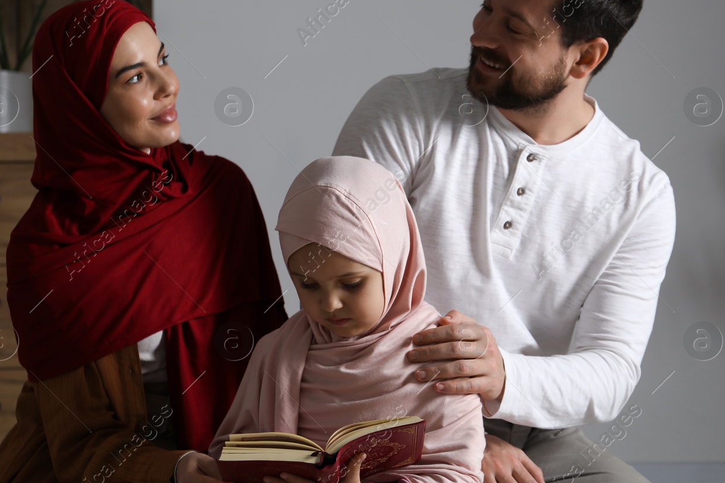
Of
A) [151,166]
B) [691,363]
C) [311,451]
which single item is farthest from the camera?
[691,363]

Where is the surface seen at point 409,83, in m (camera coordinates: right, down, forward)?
(0.11, -0.38, 1.76)

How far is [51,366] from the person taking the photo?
1.48 meters

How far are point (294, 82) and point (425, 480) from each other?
6.36 feet

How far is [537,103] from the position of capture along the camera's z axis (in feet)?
5.55

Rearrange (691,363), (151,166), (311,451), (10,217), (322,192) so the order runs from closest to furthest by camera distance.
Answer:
(311,451), (322,192), (151,166), (10,217), (691,363)

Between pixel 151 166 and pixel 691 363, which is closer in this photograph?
pixel 151 166

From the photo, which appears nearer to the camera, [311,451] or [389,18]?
[311,451]

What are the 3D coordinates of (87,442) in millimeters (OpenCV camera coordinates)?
(-539, 393, 1430)

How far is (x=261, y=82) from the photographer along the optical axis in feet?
9.16

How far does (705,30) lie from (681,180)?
63 centimetres

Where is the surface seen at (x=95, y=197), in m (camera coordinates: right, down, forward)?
(-0.56, -0.09, 1.53)

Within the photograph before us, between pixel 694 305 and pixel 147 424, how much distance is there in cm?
246

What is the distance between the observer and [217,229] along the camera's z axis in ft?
5.28

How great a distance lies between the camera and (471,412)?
4.31ft

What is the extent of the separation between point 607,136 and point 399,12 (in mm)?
1342

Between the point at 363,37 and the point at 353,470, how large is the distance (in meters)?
2.08

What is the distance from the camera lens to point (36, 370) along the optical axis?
1.49 meters

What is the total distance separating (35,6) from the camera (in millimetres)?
3125

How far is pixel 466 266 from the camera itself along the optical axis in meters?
1.65

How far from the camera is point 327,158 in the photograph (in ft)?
4.52

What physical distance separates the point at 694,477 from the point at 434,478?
2416 millimetres
